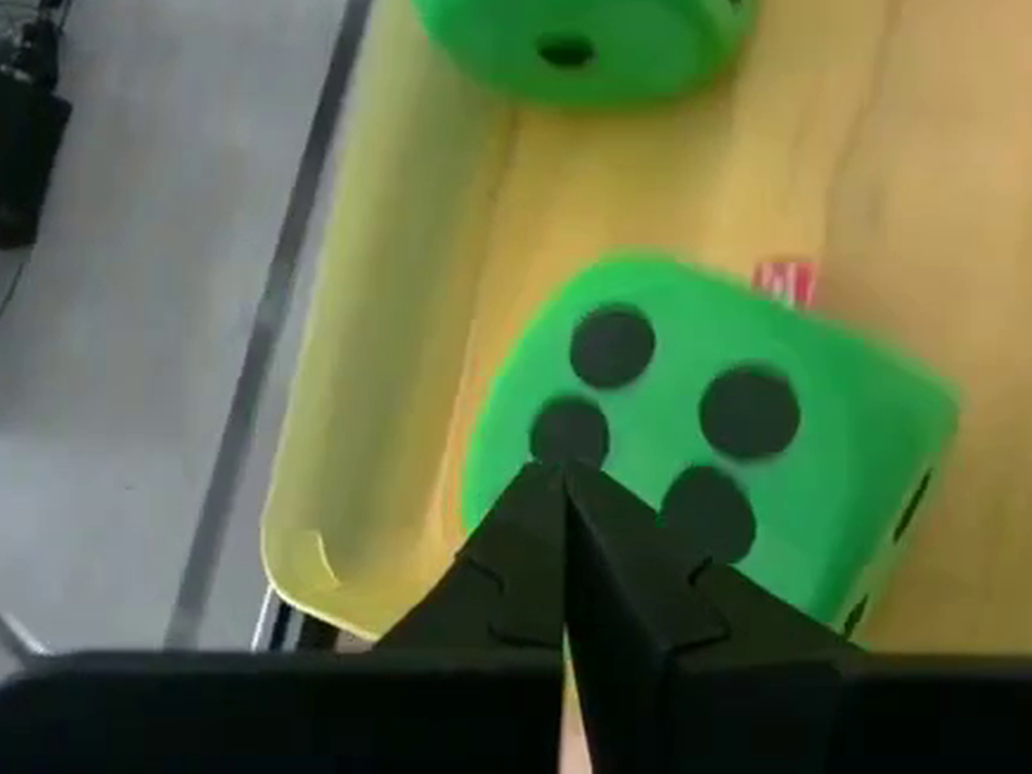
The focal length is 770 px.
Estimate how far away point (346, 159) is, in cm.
23.7
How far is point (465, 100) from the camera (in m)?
0.270
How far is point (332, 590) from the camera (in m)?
0.211
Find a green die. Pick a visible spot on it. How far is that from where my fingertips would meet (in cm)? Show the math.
Where the fingertips would meet: pixel (563, 489), depth ≈ 11.0 cm
Green die: pixel (588, 13), depth ≈ 19.6 cm
Ahead = object depth - fingertip depth = 19.6 - 11.0 = 8.6 cm
Right of the fingertips ≈ 1.4 cm
Down from the fingertips ≈ -10.7 cm
Distance = sqrt(ahead^2 + right^2 + down^2) = sqrt(8.6^2 + 1.4^2 + (-10.7)^2) = 13.8 cm
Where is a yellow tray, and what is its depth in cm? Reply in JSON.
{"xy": [936, 143], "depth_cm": 19.9}
